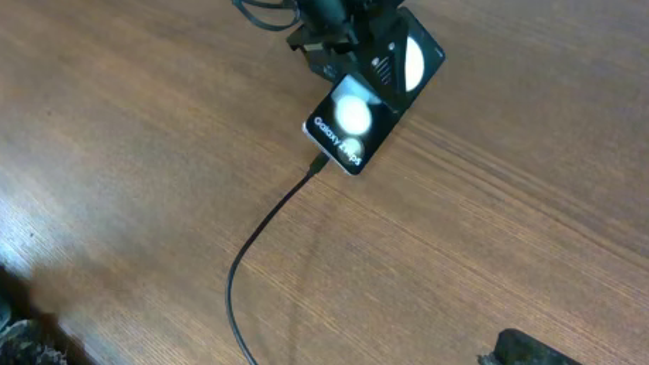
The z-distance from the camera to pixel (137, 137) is 18.6 inches.
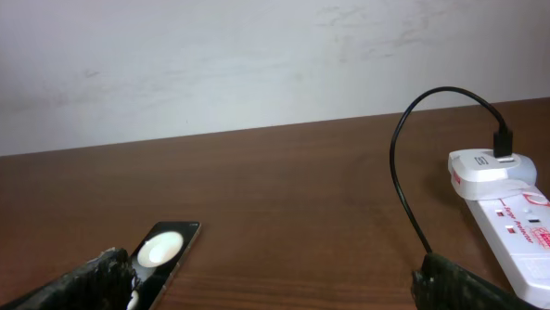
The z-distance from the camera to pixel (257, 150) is 22.1 inches.
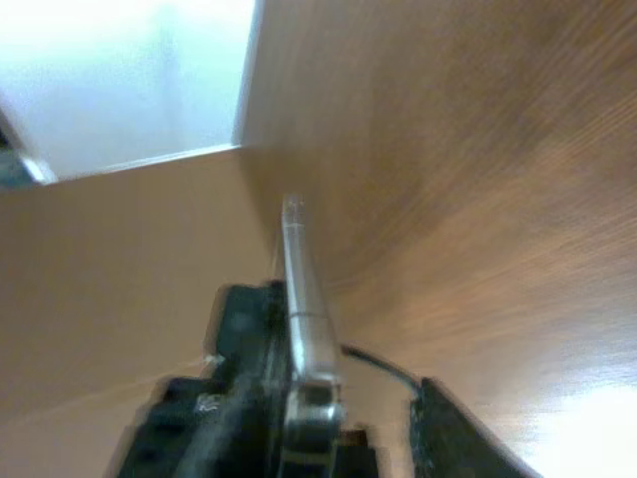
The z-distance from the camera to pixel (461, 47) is 11.6 inches.
